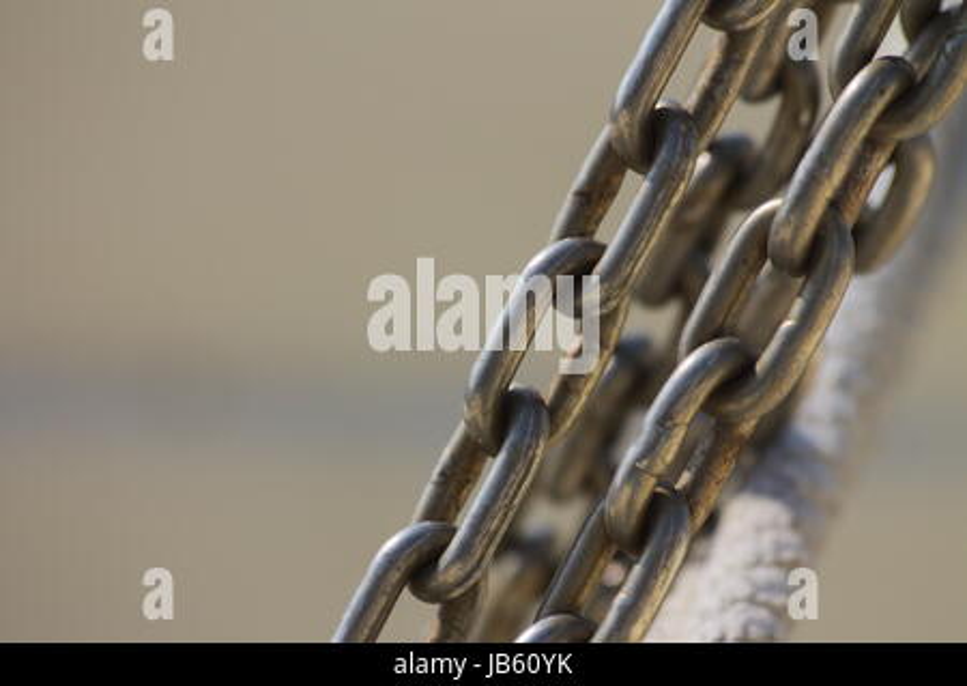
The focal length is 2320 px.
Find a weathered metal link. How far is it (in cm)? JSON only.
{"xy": [832, 160], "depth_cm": 37.3}
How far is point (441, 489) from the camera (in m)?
0.39
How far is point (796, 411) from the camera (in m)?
0.49
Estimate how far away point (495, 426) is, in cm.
38.1
